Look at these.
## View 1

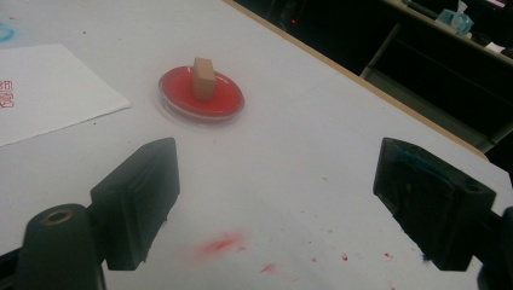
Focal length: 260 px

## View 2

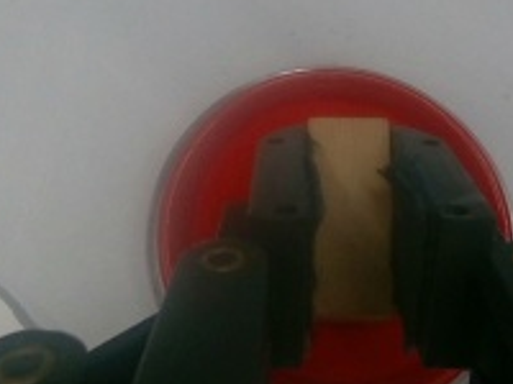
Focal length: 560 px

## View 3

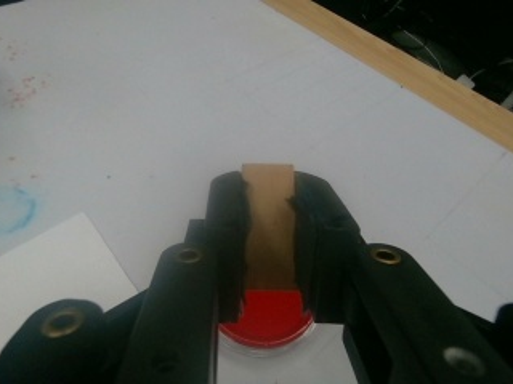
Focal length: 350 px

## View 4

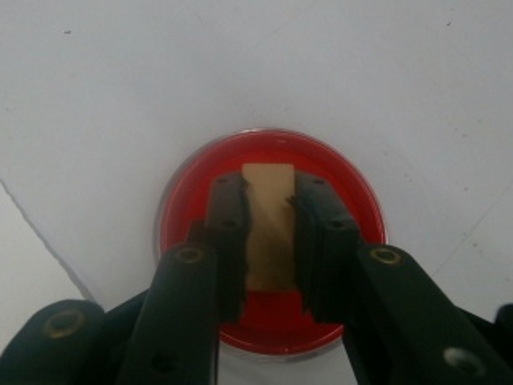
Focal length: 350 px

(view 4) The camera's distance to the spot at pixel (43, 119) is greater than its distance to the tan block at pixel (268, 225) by 0.039 m.
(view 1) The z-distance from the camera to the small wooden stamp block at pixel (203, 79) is 0.217 m.
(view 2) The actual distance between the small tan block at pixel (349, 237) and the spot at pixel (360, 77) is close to 0.049 m.
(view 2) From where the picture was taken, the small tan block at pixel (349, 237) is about 0.095 m away.
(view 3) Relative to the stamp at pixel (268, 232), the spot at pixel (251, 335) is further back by 0.105 m.
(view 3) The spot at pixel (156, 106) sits 0.329 m from the camera.
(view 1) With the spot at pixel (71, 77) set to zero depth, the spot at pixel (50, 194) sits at -0.073 m.
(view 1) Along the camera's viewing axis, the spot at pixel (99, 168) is 0.168 m out.
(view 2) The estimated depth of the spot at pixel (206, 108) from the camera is 0.143 m.
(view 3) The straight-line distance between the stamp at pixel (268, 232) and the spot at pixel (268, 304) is 0.131 m.
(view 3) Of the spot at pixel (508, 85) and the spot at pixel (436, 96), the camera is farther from the spot at pixel (508, 85).
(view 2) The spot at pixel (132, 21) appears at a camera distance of 0.151 m.
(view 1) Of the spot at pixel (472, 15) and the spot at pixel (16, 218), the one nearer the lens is the spot at pixel (16, 218).
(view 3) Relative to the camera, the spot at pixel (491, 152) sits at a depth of 0.344 m.
